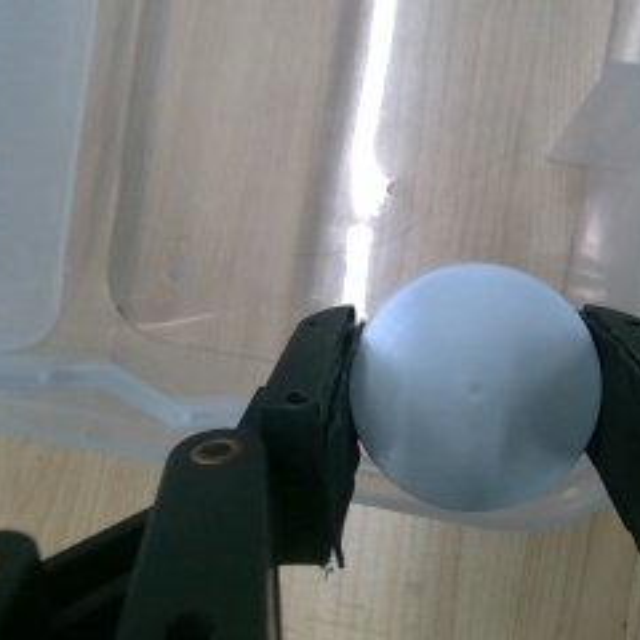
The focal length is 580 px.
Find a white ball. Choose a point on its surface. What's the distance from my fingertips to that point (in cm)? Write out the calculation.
Where the fingertips would meet: pixel (457, 358), depth ≈ 11.4 cm
White ball: pixel (476, 366), depth ≈ 8.4 cm
Ahead = object depth − fingertip depth = 8.4 − 11.4 = -3.0 cm
Right of the fingertips ≈ 0.0 cm
Down from the fingertips ≈ -0.1 cm
Straight-line distance = √(ahead² + right² + down²) = √((-3.0)² + 0.0² + (-0.1)²) = 3.0 cm
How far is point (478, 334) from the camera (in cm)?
8.4
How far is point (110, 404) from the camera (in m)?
0.229
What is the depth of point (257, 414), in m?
0.077
